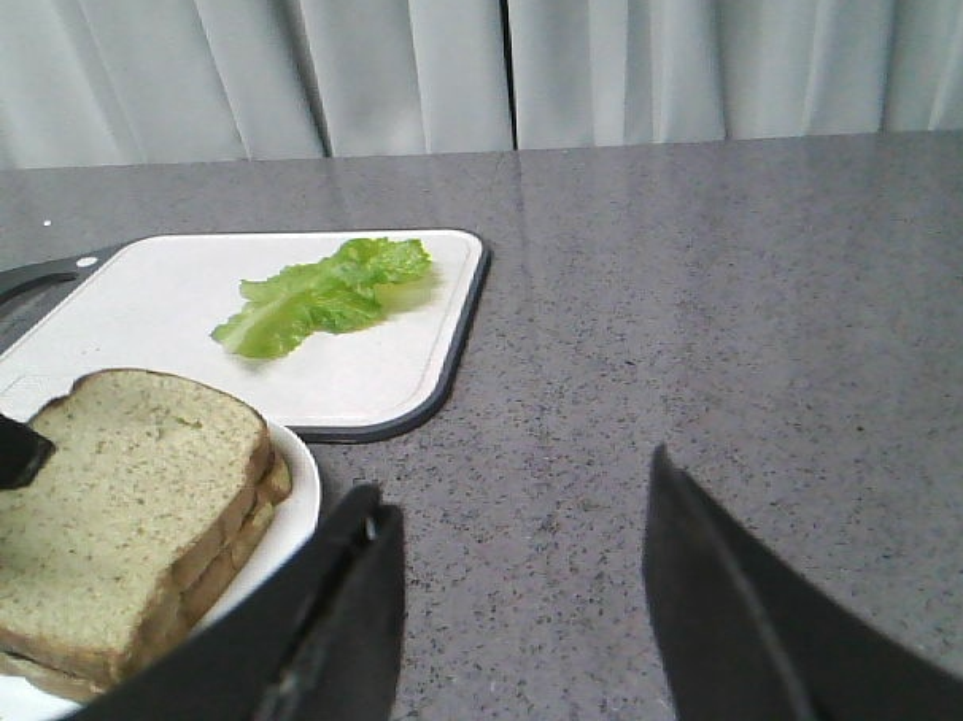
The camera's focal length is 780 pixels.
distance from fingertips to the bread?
0.279 m
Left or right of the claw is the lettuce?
left
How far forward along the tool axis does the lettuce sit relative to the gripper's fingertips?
0.395 m
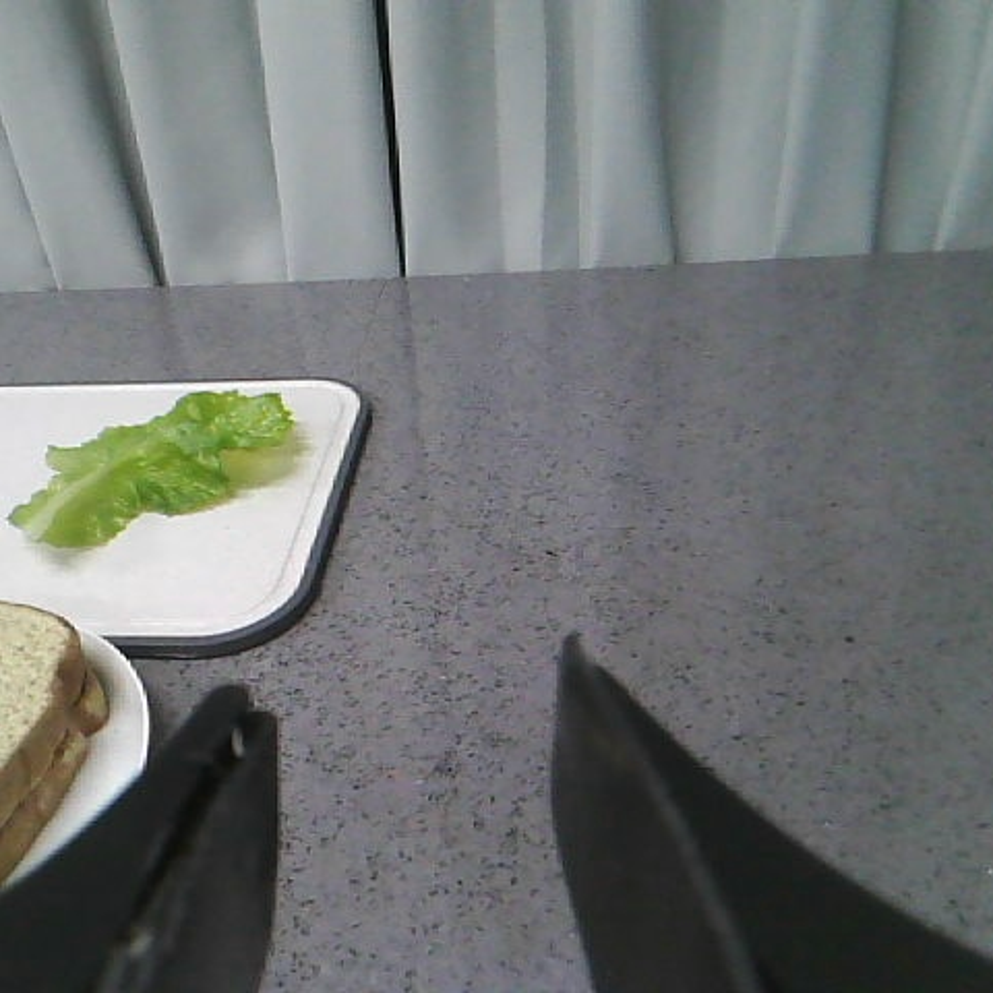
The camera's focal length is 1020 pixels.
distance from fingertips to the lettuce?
0.426 m
